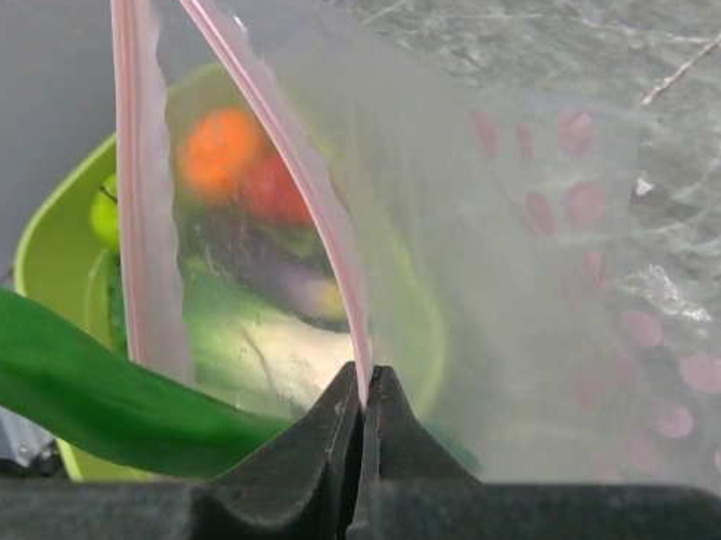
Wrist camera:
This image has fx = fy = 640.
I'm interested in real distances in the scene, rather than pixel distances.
Prompt: Now find how far the point at column 704, row 217 is from the point at column 107, row 416.
Response: 39.8 centimetres

Prompt: the point at column 107, row 416 further than 20 centimetres from cam
Response: Nope

Prompt: Say the depth of the point at column 577, row 443.
Response: 38.3 centimetres

Prompt: Camera-to-point at column 11, row 282 range?
Response: 66.1 centimetres

Prompt: The point at column 704, row 217 vs the point at column 314, row 420: is the first one farther from the camera?
Response: Yep

